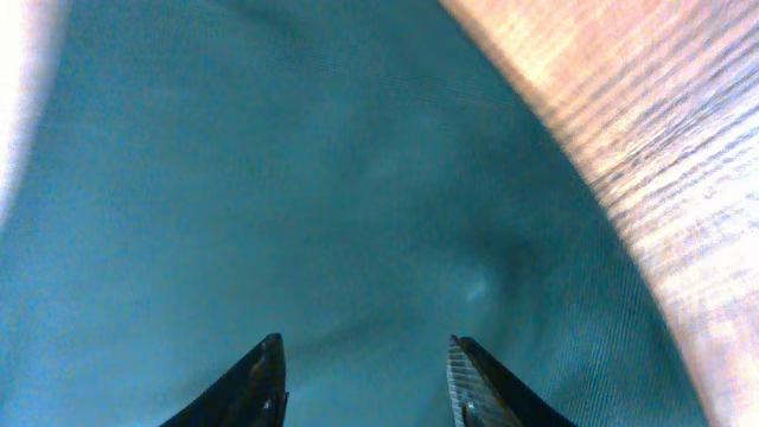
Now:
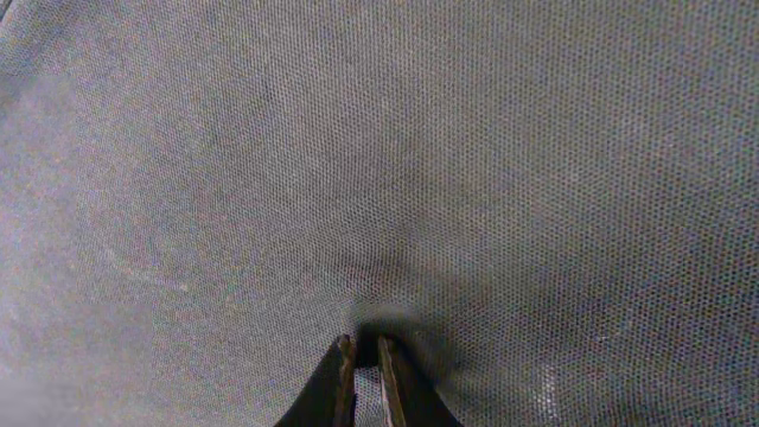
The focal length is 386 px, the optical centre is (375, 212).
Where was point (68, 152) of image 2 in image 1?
[50, 292]
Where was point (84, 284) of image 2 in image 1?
[84, 362]
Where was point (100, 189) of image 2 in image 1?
[70, 307]
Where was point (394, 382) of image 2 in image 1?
on the gripper
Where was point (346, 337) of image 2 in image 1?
on the gripper
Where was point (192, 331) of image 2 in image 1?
[137, 372]
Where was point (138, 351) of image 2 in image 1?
[121, 393]
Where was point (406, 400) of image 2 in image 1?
on the gripper
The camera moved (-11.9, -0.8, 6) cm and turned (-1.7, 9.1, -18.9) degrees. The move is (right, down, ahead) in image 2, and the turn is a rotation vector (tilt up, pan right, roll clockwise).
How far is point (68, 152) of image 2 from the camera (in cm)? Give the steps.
Match in image 1: (50, 292)
Lens distortion: small
Without the rotation = (50, 292) rotated by (1.7, -9.1, 18.9) degrees = (-79, 154)
Parallax in x = -79 - 68 = -147 px
Pixels from centre = -79 - 375 = -454 px
Depth = (focal length · move right - pixels from centre · move ahead) / parallax = (386 · (-11.9) - (-454) · 6) / (-147) = (-4593.4 - (-2724)) / (-147) = -1869.4 / (-147) = 12.7 cm
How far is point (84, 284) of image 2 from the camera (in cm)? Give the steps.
Match in image 1: (84, 362)
Lens distortion: small
Without the rotation = (84, 362) rotated by (1.7, -9.1, 18.9) degrees = (-61, 244)
Parallax in x = -61 - 84 = -145 px
Pixels from centre = -61 - 375 = -436 px
Depth = (focal length · move right - pixels from centre · move ahead) / parallax = (386 · (-11.9) - (-436) · 6) / (-145) = (-4593.4 - (-2616)) / (-145) = -1977.4 / (-145) = 13.6 cm
